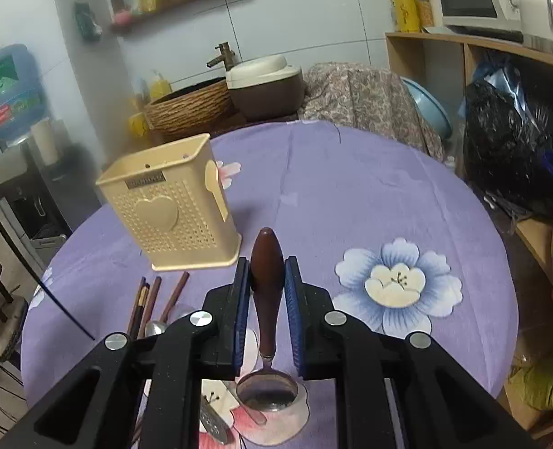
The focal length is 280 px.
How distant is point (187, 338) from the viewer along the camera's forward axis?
6.8cm

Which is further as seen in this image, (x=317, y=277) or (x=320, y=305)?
(x=317, y=277)

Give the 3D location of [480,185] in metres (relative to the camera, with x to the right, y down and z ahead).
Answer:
(0.524, -0.082, 0.570)

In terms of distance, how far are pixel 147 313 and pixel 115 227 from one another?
26.7cm

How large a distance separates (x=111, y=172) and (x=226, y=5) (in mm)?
1089

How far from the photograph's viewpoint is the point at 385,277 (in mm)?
279

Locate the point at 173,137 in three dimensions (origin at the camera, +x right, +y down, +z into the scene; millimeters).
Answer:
(-378, -317, 942)

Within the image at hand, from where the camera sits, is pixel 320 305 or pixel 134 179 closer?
pixel 320 305

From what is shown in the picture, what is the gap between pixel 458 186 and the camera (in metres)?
0.352

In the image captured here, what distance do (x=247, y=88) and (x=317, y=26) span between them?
0.598m

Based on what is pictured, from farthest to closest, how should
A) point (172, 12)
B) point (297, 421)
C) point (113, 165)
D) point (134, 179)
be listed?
point (172, 12), point (113, 165), point (134, 179), point (297, 421)

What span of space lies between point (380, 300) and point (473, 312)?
0.325 feet

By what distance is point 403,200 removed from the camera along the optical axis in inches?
14.30

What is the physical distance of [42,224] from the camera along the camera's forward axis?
34.13 inches

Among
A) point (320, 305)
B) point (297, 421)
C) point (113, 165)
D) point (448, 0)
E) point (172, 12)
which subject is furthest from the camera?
point (172, 12)

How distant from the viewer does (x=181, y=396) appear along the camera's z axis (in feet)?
0.161

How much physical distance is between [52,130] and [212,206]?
2.950ft

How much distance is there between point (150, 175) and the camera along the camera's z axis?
0.873ft

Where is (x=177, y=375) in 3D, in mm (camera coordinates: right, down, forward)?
(-22, 35, 55)

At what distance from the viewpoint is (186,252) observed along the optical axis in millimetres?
342

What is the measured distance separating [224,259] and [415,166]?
1.098 feet

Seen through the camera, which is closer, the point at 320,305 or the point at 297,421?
the point at 320,305

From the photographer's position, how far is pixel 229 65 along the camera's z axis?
1043mm
